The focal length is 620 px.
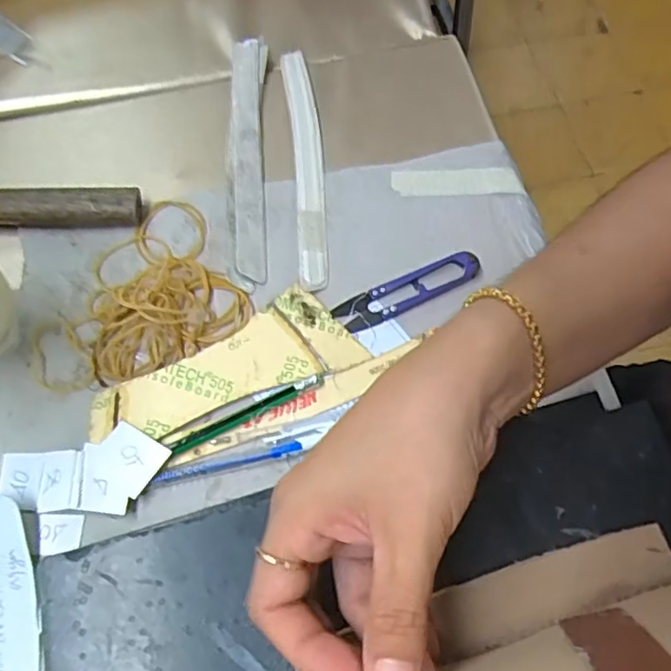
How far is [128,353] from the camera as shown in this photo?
360mm

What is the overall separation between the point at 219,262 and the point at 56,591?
0.201 metres

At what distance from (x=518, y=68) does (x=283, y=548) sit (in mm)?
1454

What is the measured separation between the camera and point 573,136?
4.496 feet

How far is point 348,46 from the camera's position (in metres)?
0.476

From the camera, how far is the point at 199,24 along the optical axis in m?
0.471

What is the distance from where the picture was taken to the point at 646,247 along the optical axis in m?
0.265

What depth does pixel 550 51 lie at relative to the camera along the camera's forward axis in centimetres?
144.1

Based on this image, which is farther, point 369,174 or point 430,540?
point 369,174

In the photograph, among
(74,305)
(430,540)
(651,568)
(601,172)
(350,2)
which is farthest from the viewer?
(601,172)

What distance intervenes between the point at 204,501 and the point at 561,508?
7.27 inches

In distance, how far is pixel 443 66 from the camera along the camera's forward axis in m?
0.455

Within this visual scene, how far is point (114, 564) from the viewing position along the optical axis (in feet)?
0.913

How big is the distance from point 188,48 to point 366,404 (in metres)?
0.367

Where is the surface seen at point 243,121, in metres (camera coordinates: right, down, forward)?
(-0.062, -0.146, 0.419)

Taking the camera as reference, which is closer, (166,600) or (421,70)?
(166,600)

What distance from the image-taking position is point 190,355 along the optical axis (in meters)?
0.362

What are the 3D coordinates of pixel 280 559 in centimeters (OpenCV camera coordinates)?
(-1.9, 7.9, 21.7)

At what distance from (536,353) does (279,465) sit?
16.5cm

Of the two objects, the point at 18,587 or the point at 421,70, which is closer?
the point at 18,587

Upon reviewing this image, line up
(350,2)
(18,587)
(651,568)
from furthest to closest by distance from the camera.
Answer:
(350,2)
(18,587)
(651,568)

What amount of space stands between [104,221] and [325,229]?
139 mm

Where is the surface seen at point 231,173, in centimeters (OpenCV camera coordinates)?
(-6.9, -10.8, 40.9)
